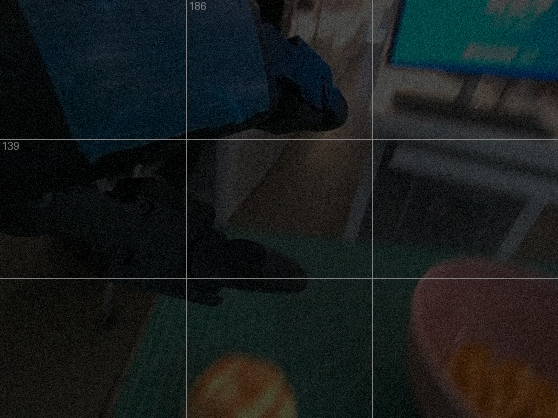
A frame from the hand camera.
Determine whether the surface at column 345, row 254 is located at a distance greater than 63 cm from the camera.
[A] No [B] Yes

[A] No

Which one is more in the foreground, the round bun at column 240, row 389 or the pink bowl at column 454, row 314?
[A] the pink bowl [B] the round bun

[B] the round bun

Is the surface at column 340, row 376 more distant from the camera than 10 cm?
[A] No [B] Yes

[B] Yes

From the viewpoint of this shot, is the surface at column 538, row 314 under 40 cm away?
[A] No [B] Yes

[B] Yes

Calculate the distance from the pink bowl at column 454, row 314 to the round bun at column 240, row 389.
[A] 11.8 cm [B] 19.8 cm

[B] 19.8 cm

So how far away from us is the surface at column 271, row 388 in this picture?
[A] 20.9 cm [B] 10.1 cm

[A] 20.9 cm

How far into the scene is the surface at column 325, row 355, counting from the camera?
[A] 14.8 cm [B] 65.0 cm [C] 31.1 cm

[C] 31.1 cm

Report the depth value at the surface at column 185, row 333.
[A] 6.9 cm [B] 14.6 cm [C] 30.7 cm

[C] 30.7 cm

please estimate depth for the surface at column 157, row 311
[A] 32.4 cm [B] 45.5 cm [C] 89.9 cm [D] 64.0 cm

[A] 32.4 cm

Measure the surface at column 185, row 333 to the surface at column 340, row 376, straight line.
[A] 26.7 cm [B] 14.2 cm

[B] 14.2 cm

